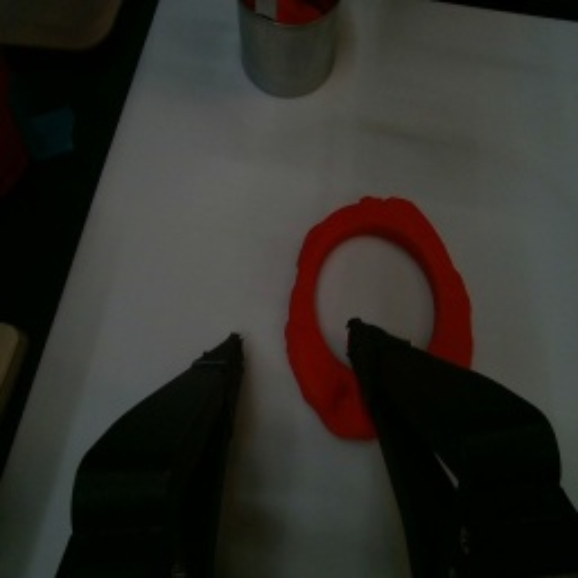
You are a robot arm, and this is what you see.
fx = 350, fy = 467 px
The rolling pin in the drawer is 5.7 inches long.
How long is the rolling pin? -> 5.7 inches
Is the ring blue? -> No, it's red.
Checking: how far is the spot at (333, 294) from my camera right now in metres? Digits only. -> 0.15
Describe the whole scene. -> Two dark gripper fingers reach in from the bottom over a dimly lit white surface, with one fingertip over the opening of a lumpy red ring. A silvery cylindrical container with something red inside stands at the top. The area to the left of the white surface is dark.
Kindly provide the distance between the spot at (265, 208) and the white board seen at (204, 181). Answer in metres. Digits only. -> 0.03
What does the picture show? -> A dark two-fingered gripper is positioned over a red ring of dough-like material on a white surface, with a metal container nearby.
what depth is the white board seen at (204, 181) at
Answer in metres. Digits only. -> 0.16
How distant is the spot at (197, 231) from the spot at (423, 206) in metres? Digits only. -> 0.10
